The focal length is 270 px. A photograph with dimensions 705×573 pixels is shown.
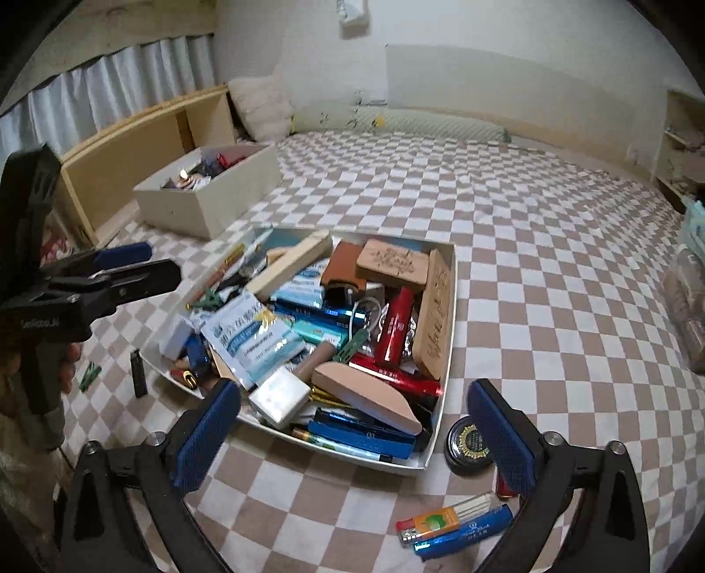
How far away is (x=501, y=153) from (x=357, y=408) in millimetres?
932

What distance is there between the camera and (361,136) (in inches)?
34.77

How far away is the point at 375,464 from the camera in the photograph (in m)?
0.17

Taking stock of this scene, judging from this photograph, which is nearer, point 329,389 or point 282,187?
point 329,389

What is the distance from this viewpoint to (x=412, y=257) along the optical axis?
0.30 metres

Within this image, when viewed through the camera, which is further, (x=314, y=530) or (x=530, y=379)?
(x=530, y=379)

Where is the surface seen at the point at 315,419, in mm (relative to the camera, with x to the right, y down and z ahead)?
(-30, 87, 190)

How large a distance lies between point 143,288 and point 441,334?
9.25 inches

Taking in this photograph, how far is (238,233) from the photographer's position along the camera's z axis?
1.608ft

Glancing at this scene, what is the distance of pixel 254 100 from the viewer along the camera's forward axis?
0.77 meters

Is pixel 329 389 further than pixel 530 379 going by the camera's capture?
No

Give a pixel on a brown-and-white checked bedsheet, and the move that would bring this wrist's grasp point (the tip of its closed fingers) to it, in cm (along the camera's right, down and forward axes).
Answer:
(551, 282), offset (28.3, -6.6, 18.9)

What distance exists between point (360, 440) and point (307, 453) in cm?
5.7

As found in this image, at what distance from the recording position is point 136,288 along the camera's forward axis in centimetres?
10.5

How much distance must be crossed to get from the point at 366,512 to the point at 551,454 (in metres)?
0.17

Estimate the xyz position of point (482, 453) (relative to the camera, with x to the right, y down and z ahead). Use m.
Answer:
(0.101, 0.119, 0.175)

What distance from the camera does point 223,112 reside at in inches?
30.90

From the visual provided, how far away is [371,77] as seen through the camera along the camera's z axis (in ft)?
2.81
